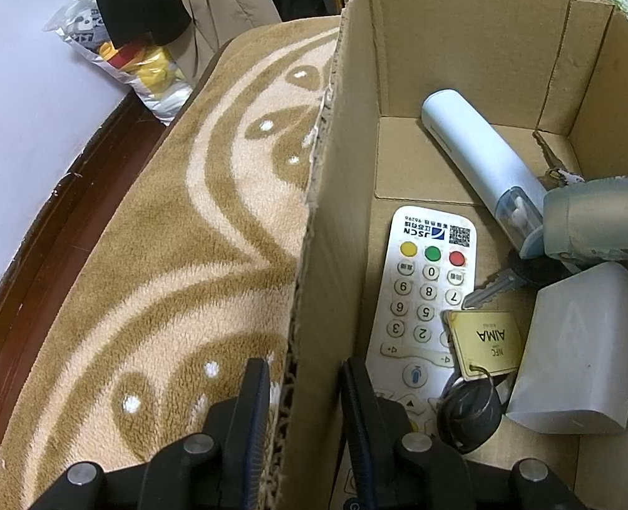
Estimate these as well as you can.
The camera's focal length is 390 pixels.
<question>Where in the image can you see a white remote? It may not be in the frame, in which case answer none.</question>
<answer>(419, 300)</answer>
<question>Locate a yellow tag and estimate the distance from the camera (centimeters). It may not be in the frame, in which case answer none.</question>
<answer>(486, 340), 14.7 centimeters</answer>
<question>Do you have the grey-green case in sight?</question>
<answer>Yes.</answer>
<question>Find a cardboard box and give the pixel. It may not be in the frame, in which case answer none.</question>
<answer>(464, 44)</answer>
